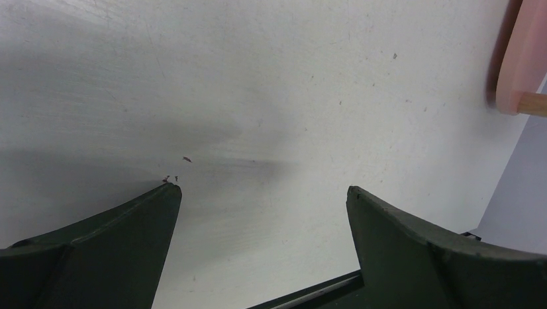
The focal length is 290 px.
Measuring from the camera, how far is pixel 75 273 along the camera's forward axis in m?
0.071

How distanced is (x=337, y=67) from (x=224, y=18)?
0.090m

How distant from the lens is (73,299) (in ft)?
0.232

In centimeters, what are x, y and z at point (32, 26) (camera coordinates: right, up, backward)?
(-8.3, 4.4, -9.8)

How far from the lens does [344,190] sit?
0.255 metres

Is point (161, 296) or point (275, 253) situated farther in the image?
point (275, 253)

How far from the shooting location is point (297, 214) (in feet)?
0.734

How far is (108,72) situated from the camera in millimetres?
116

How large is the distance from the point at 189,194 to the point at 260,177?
1.91 inches

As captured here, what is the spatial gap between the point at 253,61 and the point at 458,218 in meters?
0.534

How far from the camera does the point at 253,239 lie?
203 mm

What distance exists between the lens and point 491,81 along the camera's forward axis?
0.392 m

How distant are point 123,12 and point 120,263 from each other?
3.73 inches

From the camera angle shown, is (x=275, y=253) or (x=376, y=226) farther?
(x=275, y=253)

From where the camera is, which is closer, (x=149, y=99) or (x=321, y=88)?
(x=149, y=99)

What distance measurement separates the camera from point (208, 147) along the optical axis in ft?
0.512

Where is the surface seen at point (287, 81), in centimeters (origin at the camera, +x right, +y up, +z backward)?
(0.9, 4.5, -17.5)

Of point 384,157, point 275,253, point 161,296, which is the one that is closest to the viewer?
point 161,296

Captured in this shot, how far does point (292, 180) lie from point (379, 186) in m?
0.128

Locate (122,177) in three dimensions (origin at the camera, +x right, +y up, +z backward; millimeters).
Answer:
(-71, -11, -133)

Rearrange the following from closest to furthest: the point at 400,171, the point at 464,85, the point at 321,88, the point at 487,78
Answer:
the point at 321,88
the point at 400,171
the point at 464,85
the point at 487,78

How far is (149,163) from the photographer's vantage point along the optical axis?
139 mm

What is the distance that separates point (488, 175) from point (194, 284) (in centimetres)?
59.5
